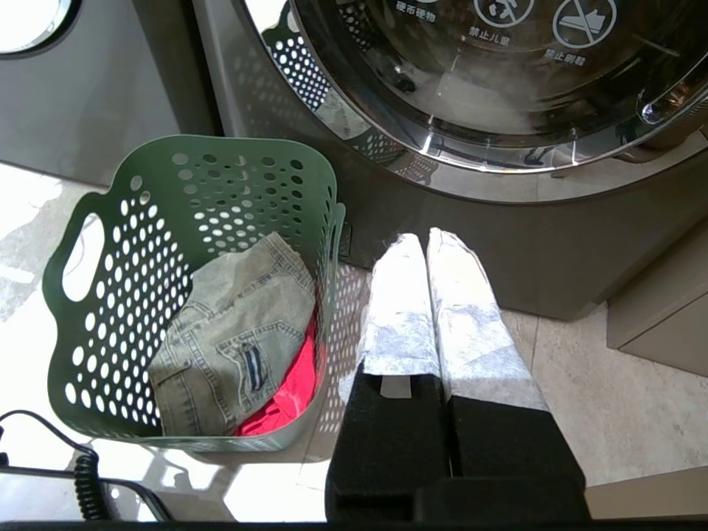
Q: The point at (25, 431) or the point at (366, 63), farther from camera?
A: The point at (25, 431)
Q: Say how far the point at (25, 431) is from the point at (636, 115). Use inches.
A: 35.7in
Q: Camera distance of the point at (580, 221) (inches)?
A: 24.1in
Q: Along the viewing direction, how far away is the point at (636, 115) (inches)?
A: 18.6in
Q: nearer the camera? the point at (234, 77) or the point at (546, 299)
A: The point at (234, 77)
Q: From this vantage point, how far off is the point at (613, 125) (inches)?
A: 19.2in
